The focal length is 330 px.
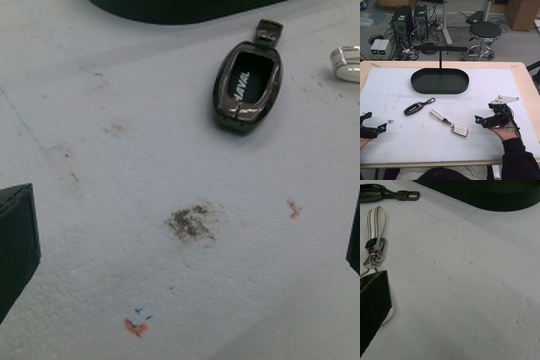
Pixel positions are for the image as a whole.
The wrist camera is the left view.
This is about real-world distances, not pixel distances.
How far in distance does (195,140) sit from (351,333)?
12.2cm

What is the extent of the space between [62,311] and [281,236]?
10.7 centimetres

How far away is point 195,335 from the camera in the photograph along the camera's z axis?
130 mm

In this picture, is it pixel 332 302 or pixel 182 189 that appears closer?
pixel 332 302

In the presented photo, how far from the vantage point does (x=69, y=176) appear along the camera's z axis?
0.552ft

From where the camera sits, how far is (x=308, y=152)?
0.668ft

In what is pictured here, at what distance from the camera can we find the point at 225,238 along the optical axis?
0.159m

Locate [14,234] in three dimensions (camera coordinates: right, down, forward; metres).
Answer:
(-0.041, 0.014, 0.078)

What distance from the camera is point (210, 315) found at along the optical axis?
5.34 inches

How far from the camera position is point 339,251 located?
16.4cm

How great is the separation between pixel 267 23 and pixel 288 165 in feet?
0.520

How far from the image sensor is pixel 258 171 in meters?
0.188

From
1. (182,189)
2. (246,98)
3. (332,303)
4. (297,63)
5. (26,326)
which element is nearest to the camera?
(26,326)

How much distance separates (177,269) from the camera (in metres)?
0.146

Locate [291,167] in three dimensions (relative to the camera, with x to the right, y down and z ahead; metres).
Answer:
(0.065, -0.007, 0.194)

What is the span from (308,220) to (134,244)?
0.296 feet

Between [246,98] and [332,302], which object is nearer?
[332,302]
